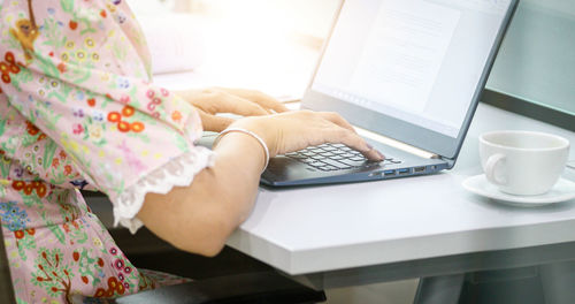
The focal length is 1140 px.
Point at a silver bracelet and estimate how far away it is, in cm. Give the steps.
Pixel: (250, 134)
Opposite edges: (223, 130), (268, 152)
Span in pixels = √((268 − 223)² + (152 − 130)²) = 50 px
Physical span ≈ 5.8 cm
Distance = focal length × physical span ÷ span in pixels = 1140 × 5.8 ÷ 50 = 132.2 cm
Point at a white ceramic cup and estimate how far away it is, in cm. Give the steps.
Pixel: (523, 160)
Opposite edges: (481, 158), (566, 162)
Span in pixels = √((566 − 481)² + (162 − 158)²) = 85 px
Physical span ≈ 9.8 cm
Distance = focal length × physical span ÷ span in pixels = 1140 × 9.8 ÷ 85 = 131.4 cm
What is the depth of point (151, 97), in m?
1.21
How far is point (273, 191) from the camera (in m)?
1.34
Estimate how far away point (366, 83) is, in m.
1.61
